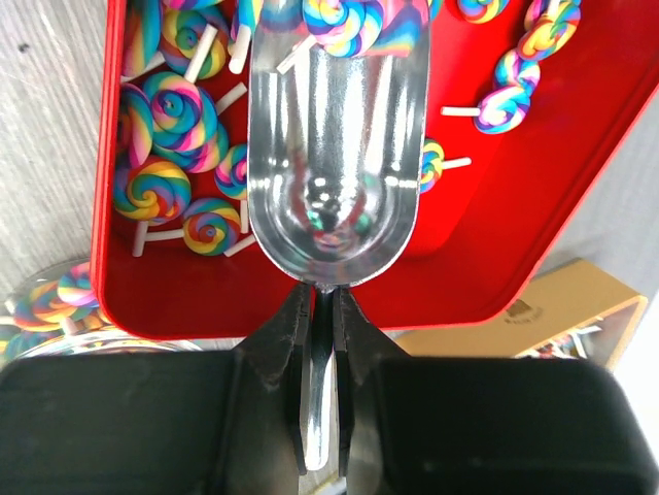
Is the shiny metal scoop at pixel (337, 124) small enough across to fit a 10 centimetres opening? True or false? True
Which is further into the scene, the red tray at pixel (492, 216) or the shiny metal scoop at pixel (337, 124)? The red tray
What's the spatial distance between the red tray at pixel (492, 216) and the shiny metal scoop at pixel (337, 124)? Around 4.8 inches
